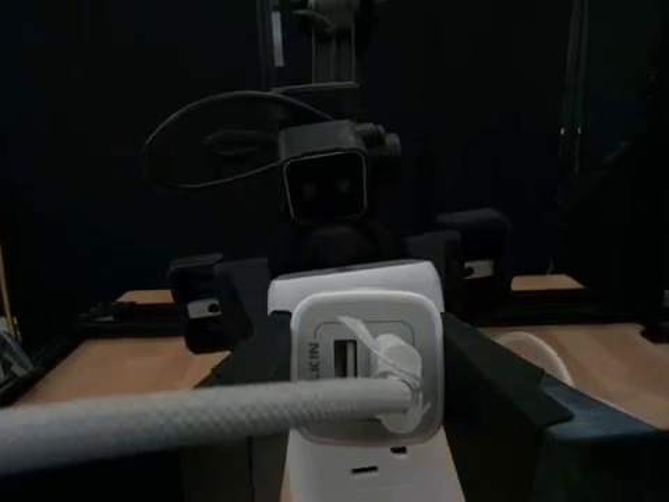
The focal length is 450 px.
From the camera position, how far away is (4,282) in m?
1.23

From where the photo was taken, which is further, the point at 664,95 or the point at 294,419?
the point at 664,95

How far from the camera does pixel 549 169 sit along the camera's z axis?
1.27 metres

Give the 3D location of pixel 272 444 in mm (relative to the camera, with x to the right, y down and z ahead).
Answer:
(-10, 31, 72)

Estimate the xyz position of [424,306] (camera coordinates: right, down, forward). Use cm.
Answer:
(1.8, 1.1, 9.3)

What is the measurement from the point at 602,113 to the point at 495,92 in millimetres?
283

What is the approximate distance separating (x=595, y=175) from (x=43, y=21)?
1228 millimetres

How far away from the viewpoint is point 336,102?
11.52 inches

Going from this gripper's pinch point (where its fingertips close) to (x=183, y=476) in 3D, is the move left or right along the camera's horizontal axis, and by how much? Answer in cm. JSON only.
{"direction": "left", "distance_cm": 1.8}

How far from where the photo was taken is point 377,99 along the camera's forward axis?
1219 millimetres

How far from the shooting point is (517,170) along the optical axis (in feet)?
4.16

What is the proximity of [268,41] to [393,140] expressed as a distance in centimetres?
94.3

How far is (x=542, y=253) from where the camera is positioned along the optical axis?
1.31 metres

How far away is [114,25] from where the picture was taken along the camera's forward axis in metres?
1.06

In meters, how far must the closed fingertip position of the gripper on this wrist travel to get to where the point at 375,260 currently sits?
0.15

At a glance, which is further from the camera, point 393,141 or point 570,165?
point 570,165

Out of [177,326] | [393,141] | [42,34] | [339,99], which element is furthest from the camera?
[42,34]

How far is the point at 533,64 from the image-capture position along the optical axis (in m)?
1.22

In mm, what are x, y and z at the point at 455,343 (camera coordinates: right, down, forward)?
(23, 18, 87)

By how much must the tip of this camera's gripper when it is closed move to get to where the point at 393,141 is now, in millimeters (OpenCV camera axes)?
(28, -82, 147)

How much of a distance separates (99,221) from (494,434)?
126.7 centimetres

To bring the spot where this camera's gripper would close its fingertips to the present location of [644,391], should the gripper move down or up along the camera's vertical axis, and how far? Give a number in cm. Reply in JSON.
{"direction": "down", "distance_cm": 11.5}

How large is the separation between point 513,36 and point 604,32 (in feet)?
0.73

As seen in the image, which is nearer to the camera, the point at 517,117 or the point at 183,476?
the point at 183,476

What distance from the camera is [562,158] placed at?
126.8cm

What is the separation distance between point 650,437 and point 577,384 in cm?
47.7

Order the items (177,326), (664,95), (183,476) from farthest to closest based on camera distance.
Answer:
(177,326), (664,95), (183,476)
